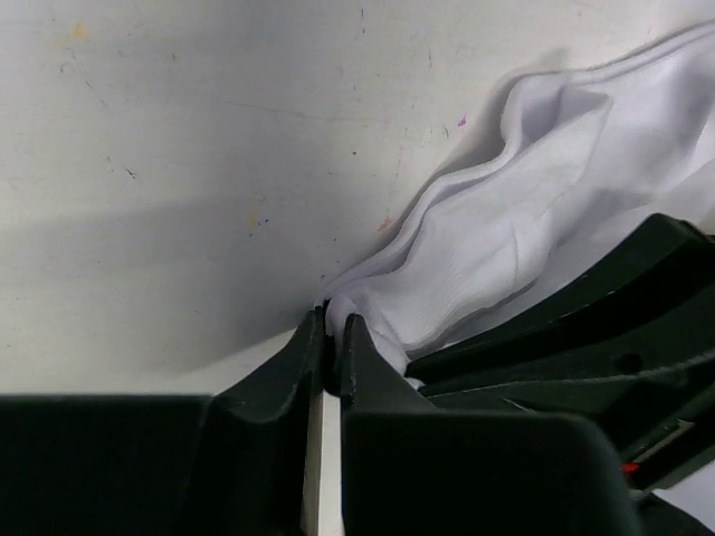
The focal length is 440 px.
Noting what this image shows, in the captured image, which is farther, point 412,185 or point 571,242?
point 571,242

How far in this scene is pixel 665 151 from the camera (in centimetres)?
21.4

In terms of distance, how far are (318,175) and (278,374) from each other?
0.060 meters

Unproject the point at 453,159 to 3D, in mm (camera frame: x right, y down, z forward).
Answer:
(33, -38, 149)

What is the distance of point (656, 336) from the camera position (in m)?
0.146

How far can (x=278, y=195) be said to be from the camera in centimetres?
12.2

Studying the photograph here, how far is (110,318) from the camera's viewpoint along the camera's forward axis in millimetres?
116

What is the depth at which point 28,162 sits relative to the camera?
0.088m

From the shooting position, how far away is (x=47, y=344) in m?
0.111

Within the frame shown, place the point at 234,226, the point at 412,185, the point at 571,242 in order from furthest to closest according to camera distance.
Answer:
the point at 571,242, the point at 412,185, the point at 234,226

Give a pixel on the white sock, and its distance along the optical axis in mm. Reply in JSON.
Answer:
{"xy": [525, 212], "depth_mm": 181}

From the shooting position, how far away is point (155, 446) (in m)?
0.032

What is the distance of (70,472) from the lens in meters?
0.031

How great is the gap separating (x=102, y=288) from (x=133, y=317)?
0.013 metres

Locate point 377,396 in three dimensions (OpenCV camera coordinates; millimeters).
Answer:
(4, 23, 79)

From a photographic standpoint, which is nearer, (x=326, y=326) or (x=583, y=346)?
(x=326, y=326)

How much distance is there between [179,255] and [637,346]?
0.150 m

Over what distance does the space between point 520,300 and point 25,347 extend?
7.36 inches
